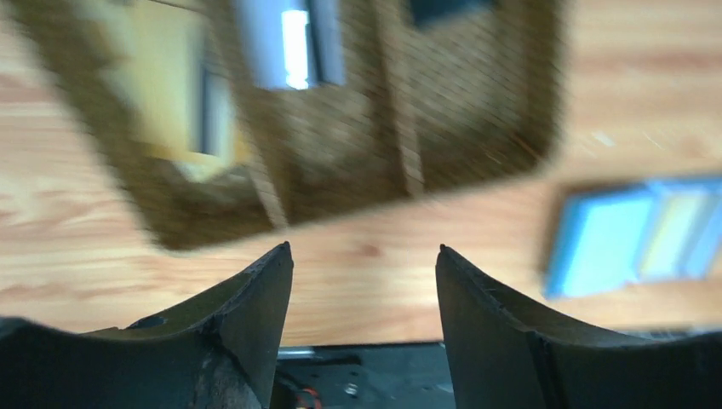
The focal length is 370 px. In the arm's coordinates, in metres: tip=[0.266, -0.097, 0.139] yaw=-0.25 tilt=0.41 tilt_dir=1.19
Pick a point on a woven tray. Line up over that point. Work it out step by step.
Woven tray: at (437, 123)
Spot straight below the gripper: (354, 146)
Error right in the picture ≈ 0.058 m
Error up in the picture ≈ 0.019 m
Picture right, in the arm's axes = (cos(yaw), sin(yaw)) = (cos(-0.25), sin(-0.25)) = (0.969, -0.247)
Picture up, in the arm's axes = (-sin(yaw), cos(yaw)) = (0.247, 0.969)
Move = error right × picture right + error up × picture up = 0.058 × (0.969, -0.247) + 0.019 × (0.247, 0.969) = (0.061, 0.004) m
Target = tip + move = (0.266, -0.097) + (0.061, 0.004) = (0.327, -0.093) m
Length of the move = √(0.061² + 0.004²) = 0.061 m
Lined up to begin with (within 0.02 m)? 0.061 ≥ 0.02, so no
